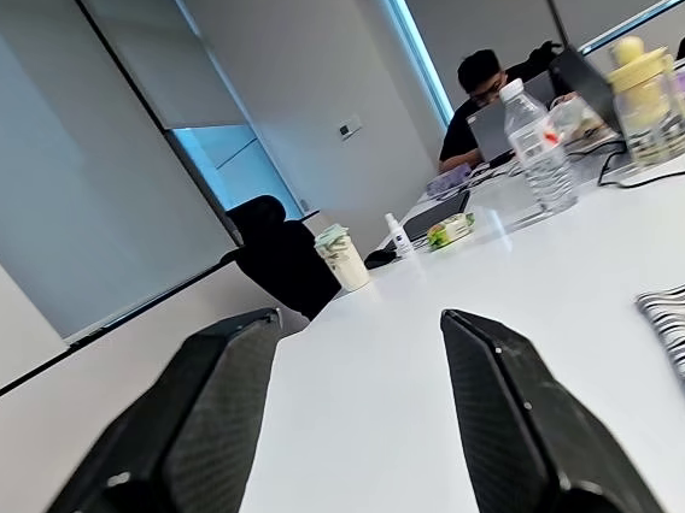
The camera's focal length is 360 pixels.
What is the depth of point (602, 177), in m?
0.679
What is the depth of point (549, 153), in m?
0.601
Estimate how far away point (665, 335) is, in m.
0.276
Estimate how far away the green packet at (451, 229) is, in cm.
81.2
